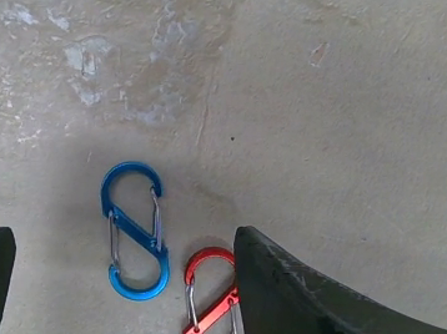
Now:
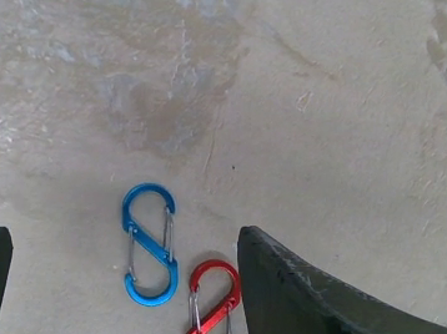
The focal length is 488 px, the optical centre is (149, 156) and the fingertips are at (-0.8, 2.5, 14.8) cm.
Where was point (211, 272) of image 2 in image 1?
[210, 261]
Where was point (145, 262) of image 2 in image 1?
[132, 251]
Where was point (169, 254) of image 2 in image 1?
[158, 243]
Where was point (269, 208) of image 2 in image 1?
[278, 185]
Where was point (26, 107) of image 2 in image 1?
out of view
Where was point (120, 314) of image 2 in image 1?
[107, 309]
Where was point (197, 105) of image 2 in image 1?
[186, 66]
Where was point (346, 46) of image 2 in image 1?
out of view
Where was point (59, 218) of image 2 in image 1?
[32, 204]
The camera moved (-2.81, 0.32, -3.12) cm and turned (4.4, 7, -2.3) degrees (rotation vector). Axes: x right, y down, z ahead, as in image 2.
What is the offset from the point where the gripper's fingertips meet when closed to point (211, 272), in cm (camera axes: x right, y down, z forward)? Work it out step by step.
In image 1: (210, 261)
Lens distortion: small
Without the rotation = (210, 261) rotated by (-4.4, -7, 2.3) degrees = (146, 301)
Parallax in x = 146 - 211 = -65 px
Pixels from centre = 146 - 149 = -3 px
Depth = (focal length * move right - pixels from centre * move ahead) / parallax = (488 * (-2.81) - (-3) * (-3.12)) / (-65) = (-1371.28 - 9.36) / (-65) = -1380.64 / (-65) = 21.2 cm
Right of the camera = (x - centre x) * depth / focal length = (211 - 149) * 21.2 / 488 = 2.7 cm
Down from the camera = (y - centre y) * depth / focal length = (272 - 156) * 21.2 / 488 = 5.0 cm
From the fingertips = (right, down, depth) - fingertips = (2.7, 5.0, 21.2) - (-0.8, 2.5, 14.8) = (3.5, 2.5, 6.4) cm
Would closing now pinch that exact spot? no
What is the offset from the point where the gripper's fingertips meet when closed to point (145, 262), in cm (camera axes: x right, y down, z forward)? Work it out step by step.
In image 1: (132, 251)
Lens distortion: small
Without the rotation = (132, 251) rotated by (-4.4, -7, 2.3) degrees = (66, 290)
Parallax in x = 66 - 145 = -79 px
Pixels from centre = 66 - 149 = -83 px
Depth = (focal length * move right - pixels from centre * move ahead) / parallax = (488 * (-2.81) - (-83) * (-3.12)) / (-79) = (-1371.28 - 258.96) / (-79) = -1630.24 / (-79) = 20.6 cm
Right of the camera = (x - centre x) * depth / focal length = (145 - 149) * 20.6 / 488 = -0.2 cm
Down from the camera = (y - centre y) * depth / focal length = (262 - 156) * 20.6 / 488 = 4.5 cm
From the fingertips = (right, down, depth) - fingertips = (-0.2, 4.5, 20.6) - (-0.8, 2.5, 14.8) = (0.6, 2.0, 5.8) cm
Would closing now pinch that exact spot? no
